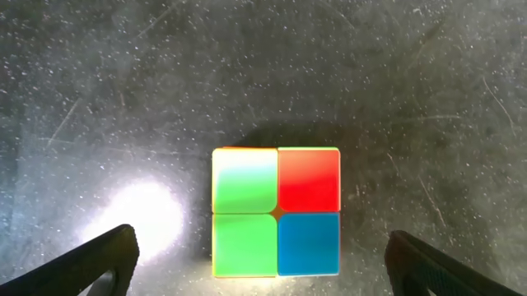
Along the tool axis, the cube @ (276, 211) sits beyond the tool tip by 0.006 m.
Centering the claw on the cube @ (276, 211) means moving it 0.005 m to the right and 0.005 m up.
